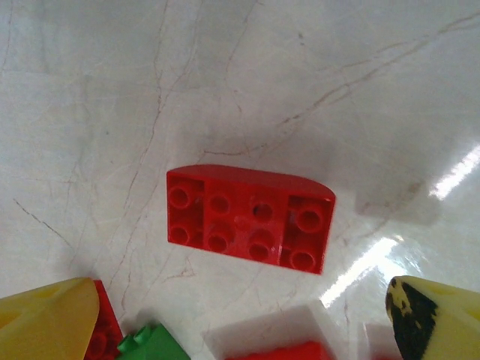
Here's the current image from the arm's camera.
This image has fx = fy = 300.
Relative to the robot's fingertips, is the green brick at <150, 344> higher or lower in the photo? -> lower
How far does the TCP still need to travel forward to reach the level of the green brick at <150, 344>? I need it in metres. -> 0.035 m
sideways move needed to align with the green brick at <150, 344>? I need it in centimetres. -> left by 4.9 cm
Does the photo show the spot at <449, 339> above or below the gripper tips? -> below
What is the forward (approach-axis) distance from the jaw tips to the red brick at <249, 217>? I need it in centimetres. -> 2.4 cm
